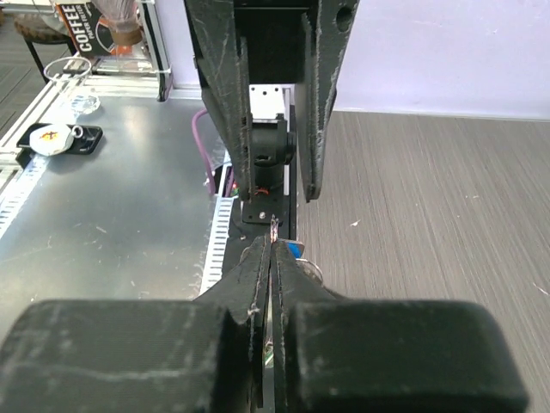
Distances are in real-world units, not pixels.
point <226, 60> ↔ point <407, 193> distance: 21.5 in
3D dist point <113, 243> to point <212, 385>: 21.9 in
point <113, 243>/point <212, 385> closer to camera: point <212, 385>
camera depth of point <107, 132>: 27.6 in
